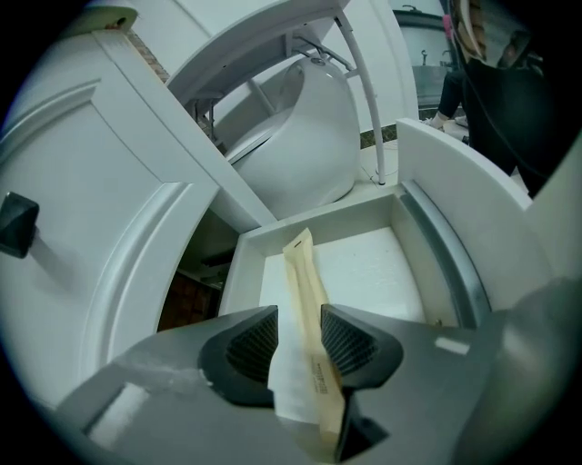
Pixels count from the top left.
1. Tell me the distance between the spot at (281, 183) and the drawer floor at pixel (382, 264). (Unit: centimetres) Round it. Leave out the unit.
44
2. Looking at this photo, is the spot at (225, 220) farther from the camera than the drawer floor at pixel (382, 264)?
Yes
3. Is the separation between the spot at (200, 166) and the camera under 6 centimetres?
No
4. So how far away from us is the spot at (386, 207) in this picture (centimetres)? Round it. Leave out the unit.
14
